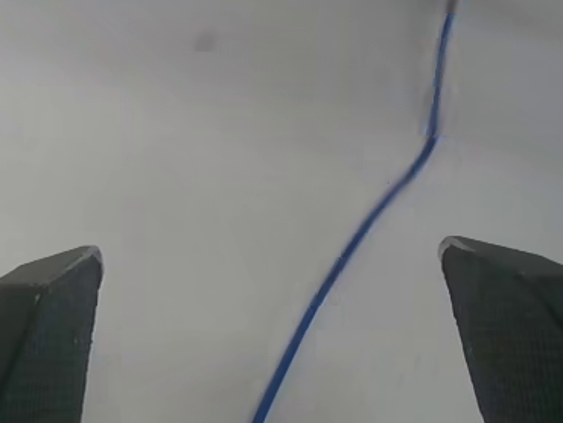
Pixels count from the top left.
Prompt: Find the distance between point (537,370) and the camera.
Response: That's 0.076m.

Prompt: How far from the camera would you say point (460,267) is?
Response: Point (460,267) sits about 0.101m away.

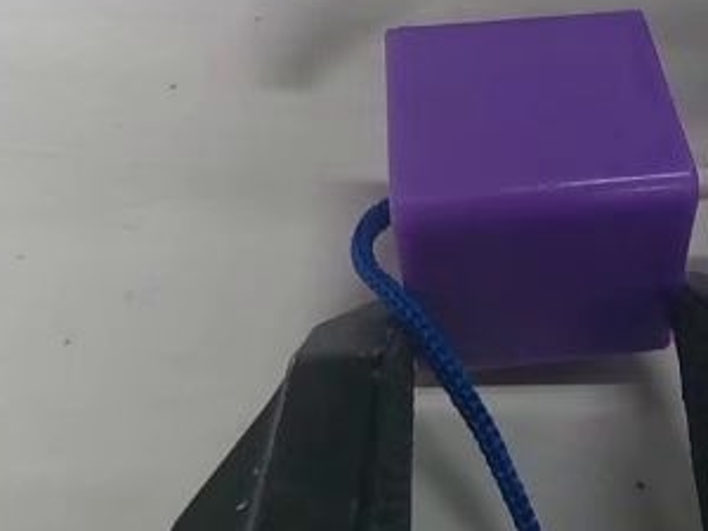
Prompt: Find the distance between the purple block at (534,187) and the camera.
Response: That's 0.088m.

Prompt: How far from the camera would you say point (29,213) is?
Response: Point (29,213) sits about 0.127m away.

